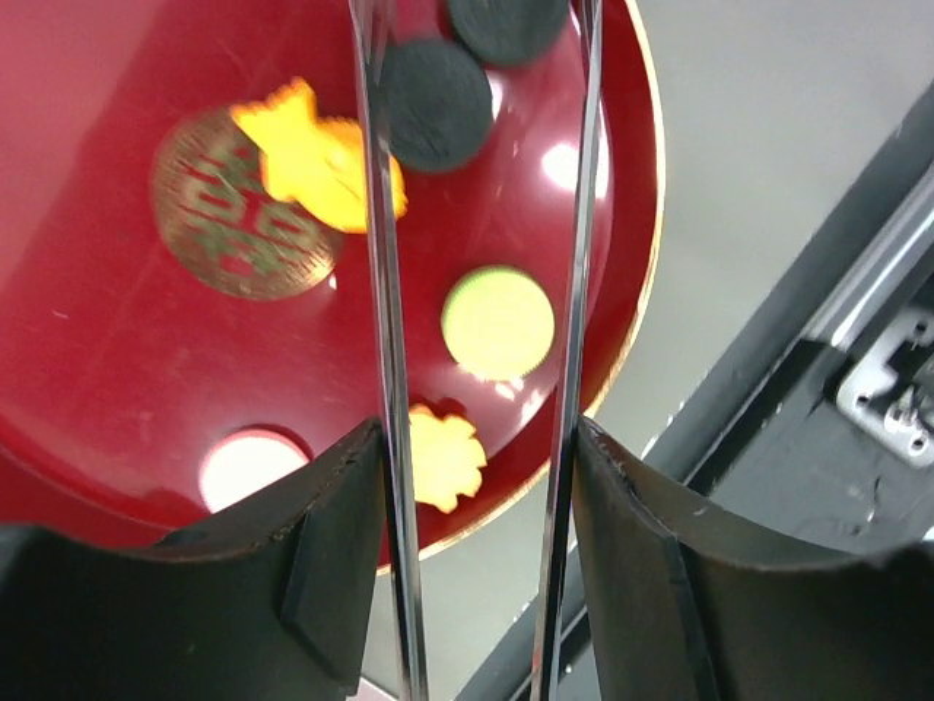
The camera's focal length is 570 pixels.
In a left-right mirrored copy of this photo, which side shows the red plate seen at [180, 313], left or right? right
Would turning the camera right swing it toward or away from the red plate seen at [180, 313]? away from
